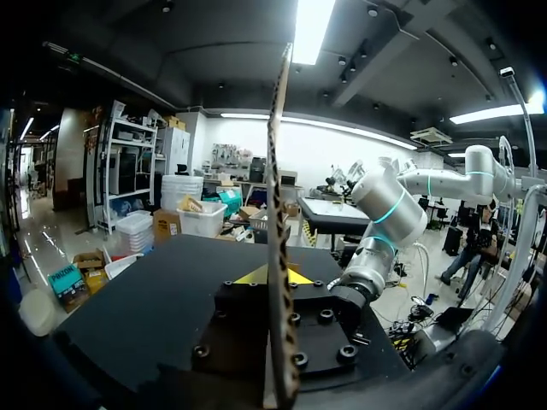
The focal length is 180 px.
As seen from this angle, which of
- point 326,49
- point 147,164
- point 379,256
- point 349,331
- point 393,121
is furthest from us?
point 393,121

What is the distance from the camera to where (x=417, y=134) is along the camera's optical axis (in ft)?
11.318

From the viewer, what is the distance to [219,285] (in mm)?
417

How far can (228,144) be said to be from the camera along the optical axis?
15.828 ft

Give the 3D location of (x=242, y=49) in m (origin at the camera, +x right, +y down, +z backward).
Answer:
(-0.611, -2.820, -2.461)

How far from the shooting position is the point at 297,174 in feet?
15.584

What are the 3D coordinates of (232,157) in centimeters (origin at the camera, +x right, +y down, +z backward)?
(-119.6, -120.1, -484.1)

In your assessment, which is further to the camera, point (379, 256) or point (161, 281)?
point (161, 281)

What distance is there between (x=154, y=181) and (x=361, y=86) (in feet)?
14.689

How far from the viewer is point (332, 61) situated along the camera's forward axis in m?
2.493

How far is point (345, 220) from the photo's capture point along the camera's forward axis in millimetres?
1318

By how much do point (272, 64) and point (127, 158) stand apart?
326.7cm

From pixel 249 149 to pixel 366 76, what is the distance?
351.2 centimetres

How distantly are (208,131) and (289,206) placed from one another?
319.1 cm

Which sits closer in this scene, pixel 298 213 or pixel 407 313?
pixel 407 313

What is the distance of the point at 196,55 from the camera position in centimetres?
250.3

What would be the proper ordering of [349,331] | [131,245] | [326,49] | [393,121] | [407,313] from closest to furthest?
[349,331], [407,313], [131,245], [326,49], [393,121]

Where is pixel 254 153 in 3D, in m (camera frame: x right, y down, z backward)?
(-0.570, -1.303, -4.834)

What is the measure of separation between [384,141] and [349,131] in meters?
1.332

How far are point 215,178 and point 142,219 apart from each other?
3.051m

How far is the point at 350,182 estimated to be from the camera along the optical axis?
1.415 m

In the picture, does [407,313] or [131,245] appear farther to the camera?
[131,245]

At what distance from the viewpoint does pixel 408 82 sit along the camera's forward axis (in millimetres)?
2339
